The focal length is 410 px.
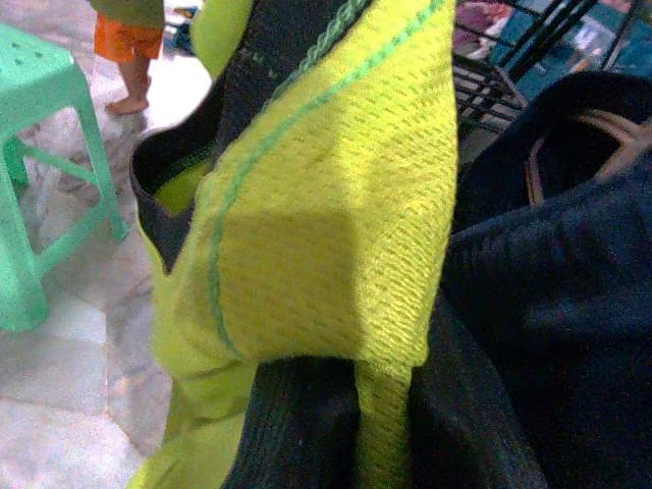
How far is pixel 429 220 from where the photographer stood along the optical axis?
0.06 meters

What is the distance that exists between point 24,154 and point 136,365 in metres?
0.55

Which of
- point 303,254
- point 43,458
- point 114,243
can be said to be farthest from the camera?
point 114,243

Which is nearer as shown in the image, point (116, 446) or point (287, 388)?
point (287, 388)

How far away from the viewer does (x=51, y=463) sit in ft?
2.07

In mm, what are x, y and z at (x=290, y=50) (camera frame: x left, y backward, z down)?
(6, -66, -30)

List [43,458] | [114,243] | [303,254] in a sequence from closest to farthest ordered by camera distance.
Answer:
[303,254], [43,458], [114,243]

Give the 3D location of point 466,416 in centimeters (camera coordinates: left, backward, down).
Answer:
(-1.9, -5.6, 2.4)

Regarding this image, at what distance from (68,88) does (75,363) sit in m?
0.47

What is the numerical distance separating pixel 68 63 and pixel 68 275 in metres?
0.41

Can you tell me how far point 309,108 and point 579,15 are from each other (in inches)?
38.78

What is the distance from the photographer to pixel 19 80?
567 millimetres

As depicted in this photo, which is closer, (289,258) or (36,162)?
(289,258)

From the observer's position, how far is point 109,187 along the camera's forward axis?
0.87 meters

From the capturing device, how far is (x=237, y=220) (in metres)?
0.06

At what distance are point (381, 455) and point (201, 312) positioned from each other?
1.32 inches

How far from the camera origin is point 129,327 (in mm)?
800

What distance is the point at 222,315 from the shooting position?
2.30 inches

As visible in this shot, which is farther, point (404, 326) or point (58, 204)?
point (58, 204)

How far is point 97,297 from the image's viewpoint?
81.7 cm

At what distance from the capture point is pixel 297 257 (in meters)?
0.06

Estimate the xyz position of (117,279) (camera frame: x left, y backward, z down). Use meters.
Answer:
(0.431, -0.854, 0.084)

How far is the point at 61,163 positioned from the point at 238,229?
99.6 cm
